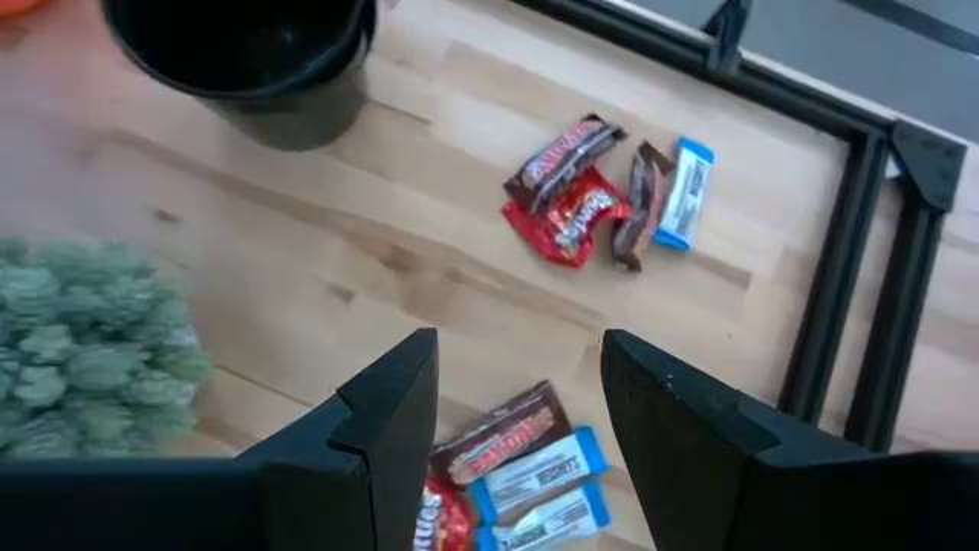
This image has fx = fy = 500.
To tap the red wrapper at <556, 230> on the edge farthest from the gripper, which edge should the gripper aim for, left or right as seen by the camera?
right
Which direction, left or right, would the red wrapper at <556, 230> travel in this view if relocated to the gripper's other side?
left
